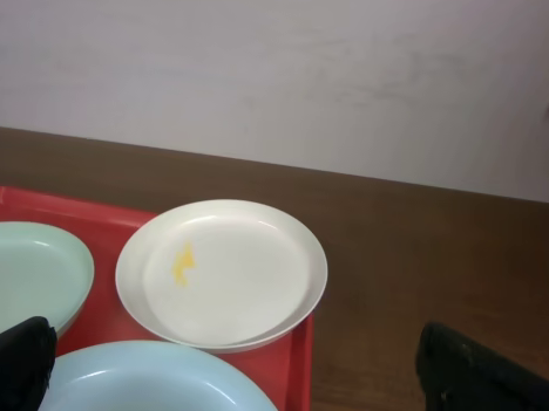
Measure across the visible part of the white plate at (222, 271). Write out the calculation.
True span ≈ 18.3 cm
Edges: (116, 276), (326, 276)
Apparent span = 326 - 116 = 210 px
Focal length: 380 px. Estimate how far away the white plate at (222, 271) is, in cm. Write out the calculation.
Depth = focal length · true span / apparent span = 380 · 18.3 / 210 = 33.1 cm
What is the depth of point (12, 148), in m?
0.60
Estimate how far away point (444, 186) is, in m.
0.60
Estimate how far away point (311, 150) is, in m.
0.61
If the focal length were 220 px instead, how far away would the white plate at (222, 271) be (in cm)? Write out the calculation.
Depth = focal length · true span / apparent span = 220 · 18.3 / 210 = 19.2 cm
